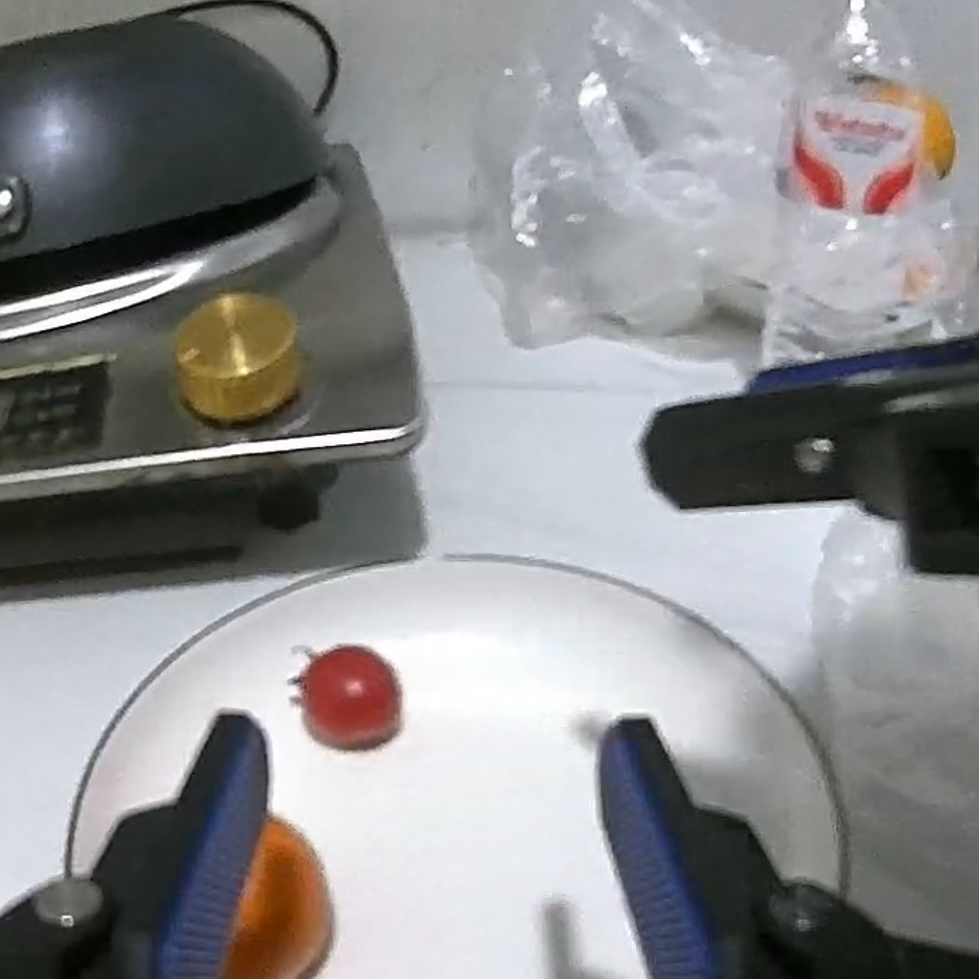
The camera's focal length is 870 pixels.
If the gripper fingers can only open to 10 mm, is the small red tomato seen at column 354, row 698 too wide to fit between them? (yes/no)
yes
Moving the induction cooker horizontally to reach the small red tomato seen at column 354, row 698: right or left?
right
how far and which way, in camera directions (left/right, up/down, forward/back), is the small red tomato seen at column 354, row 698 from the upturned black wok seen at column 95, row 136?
130 mm to the right, 219 mm down, 122 mm back
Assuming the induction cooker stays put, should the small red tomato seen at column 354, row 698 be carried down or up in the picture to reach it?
up
